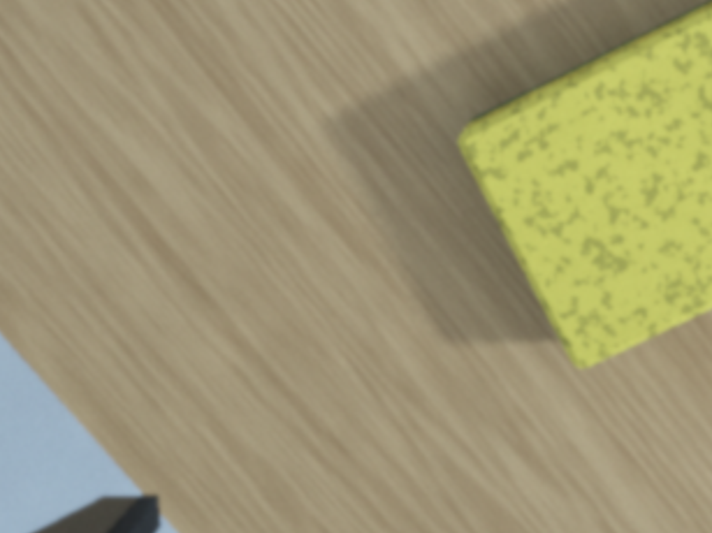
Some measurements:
the point at [439, 242] distance from the sponge at [703, 156]: 8cm
the point at [678, 144] z distance from camera: 33cm
the sponge at [703, 156] z distance from camera: 33cm
estimated depth of the point at [277, 221]: 37cm
the point at [678, 144] / the point at [365, 272] distance: 9cm
